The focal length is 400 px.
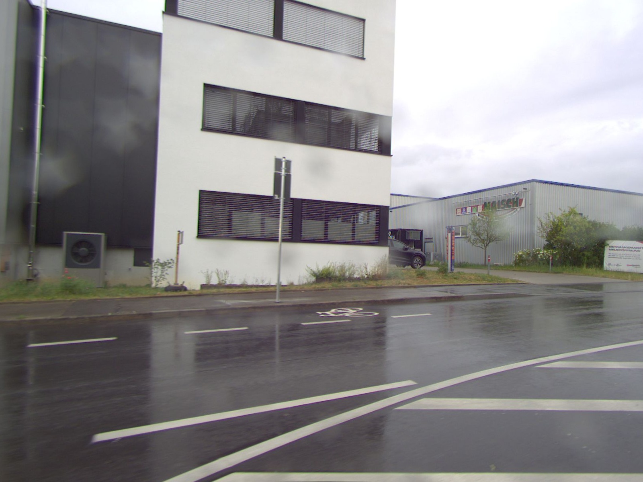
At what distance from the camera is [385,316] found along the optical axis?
14102 mm

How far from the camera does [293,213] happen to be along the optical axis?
15353 mm

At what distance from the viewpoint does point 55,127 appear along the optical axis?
43.0ft

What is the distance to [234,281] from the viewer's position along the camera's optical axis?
1265 cm

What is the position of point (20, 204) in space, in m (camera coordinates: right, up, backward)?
(-9.56, 1.12, -12.71)

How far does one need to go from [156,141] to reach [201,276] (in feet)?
15.5

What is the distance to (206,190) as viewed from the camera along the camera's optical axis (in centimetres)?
1434

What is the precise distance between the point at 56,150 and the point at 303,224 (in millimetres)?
8644

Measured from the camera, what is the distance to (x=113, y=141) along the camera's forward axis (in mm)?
13691

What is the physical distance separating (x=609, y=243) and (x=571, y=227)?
235 cm

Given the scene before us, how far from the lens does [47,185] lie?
42.6 ft

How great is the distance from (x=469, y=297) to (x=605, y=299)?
17.4 meters

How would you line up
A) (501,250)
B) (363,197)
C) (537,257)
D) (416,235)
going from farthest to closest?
(416,235) > (501,250) > (537,257) > (363,197)

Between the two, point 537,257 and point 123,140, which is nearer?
point 123,140

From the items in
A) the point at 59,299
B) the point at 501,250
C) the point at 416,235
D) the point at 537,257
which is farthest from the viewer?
the point at 416,235

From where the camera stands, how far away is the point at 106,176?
44.6ft

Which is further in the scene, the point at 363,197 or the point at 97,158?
the point at 363,197

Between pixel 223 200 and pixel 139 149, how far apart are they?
3268 millimetres

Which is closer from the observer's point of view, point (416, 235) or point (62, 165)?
point (62, 165)

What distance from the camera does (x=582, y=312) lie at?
2281cm

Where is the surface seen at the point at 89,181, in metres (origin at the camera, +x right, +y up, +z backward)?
(-7.77, 1.91, -13.40)

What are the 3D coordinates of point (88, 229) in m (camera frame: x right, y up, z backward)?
(-7.81, 0.38, -13.37)

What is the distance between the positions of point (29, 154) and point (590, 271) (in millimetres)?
25480
